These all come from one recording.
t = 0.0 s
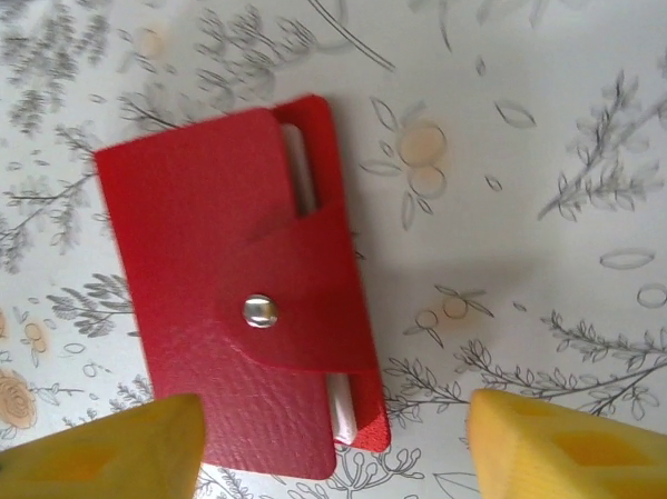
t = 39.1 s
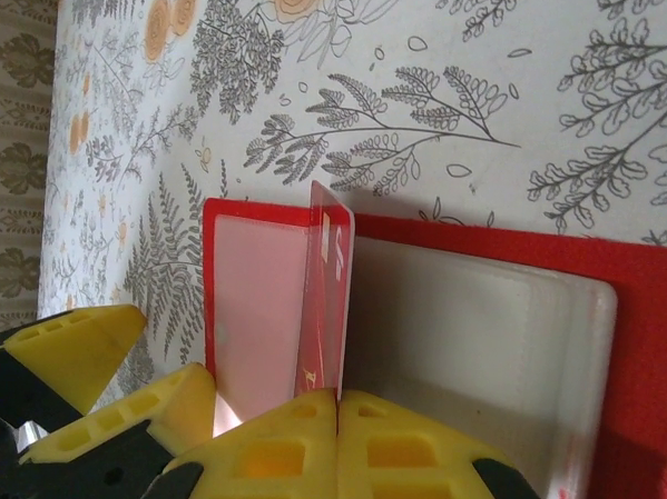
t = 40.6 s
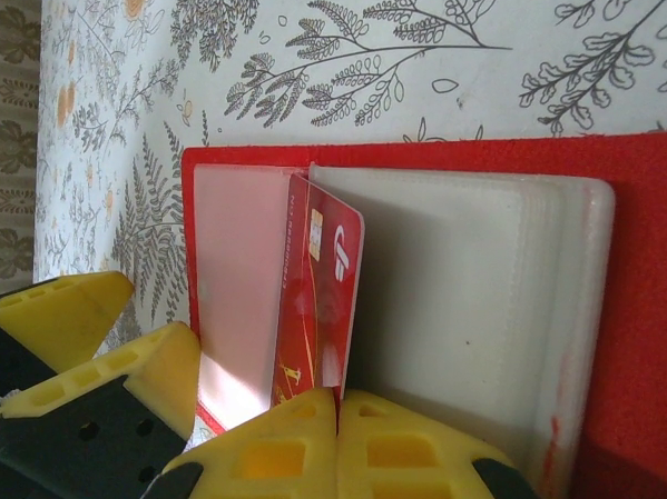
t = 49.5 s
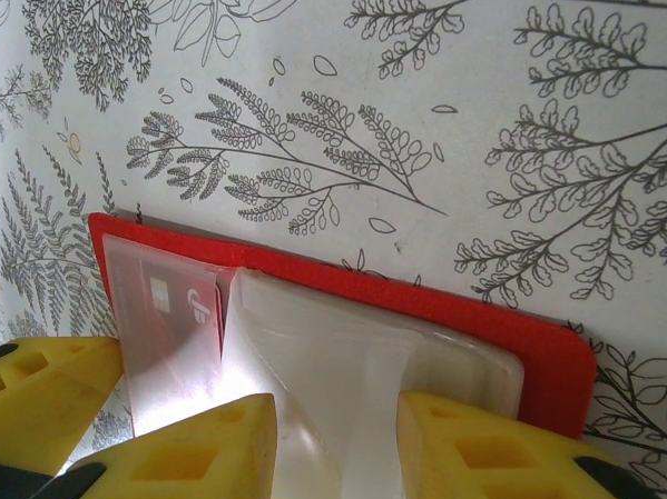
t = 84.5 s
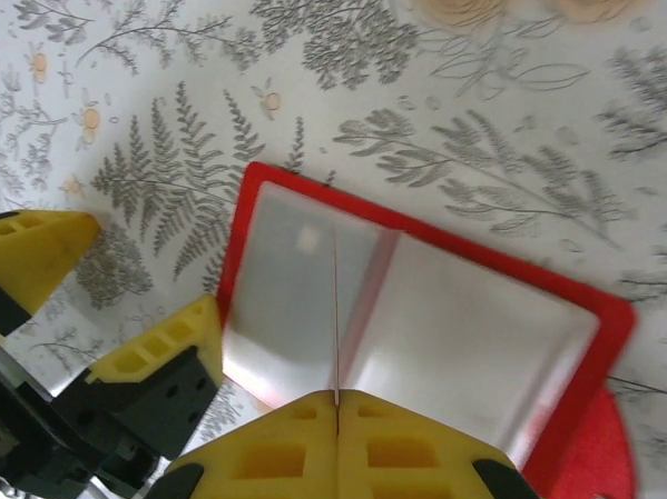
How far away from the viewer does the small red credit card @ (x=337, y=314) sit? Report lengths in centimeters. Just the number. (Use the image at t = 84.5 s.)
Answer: 18.4
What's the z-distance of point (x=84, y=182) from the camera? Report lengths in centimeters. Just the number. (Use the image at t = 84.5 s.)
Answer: 25.8
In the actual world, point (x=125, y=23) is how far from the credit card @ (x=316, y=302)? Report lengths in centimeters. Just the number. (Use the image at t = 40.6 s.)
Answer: 24.7
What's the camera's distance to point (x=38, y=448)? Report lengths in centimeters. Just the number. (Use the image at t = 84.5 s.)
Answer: 16.2
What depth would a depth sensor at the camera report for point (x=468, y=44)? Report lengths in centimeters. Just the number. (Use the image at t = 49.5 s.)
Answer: 7.7
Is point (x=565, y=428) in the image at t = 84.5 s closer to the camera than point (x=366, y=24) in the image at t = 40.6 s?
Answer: No.
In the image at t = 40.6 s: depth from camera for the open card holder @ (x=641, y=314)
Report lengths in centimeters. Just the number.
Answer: 6.3
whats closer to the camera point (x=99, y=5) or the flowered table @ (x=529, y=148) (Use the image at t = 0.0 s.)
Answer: flowered table @ (x=529, y=148)
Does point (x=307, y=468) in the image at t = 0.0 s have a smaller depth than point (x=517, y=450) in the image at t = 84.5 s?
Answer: Yes.
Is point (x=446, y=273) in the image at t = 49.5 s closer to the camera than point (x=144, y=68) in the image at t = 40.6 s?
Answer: Yes.
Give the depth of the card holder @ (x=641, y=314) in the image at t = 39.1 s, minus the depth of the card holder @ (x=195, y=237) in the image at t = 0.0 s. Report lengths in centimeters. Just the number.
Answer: -5.4
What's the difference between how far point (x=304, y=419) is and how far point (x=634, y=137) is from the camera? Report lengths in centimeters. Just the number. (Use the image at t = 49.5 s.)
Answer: 4.9
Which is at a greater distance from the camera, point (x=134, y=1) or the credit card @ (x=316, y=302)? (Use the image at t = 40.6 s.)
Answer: point (x=134, y=1)
